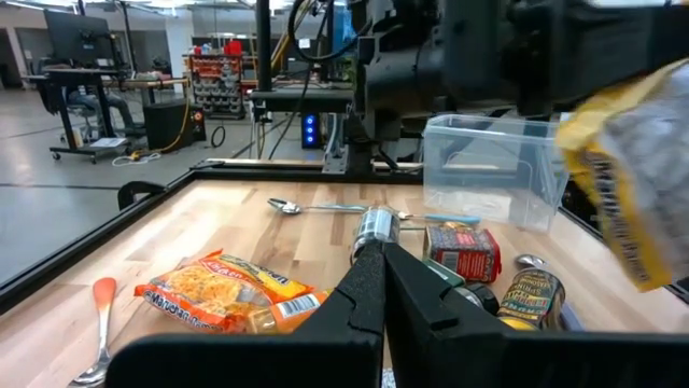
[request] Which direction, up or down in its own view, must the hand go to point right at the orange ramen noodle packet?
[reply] down
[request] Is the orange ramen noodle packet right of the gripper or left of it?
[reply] left
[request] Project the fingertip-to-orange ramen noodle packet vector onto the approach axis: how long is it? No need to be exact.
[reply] 182 mm
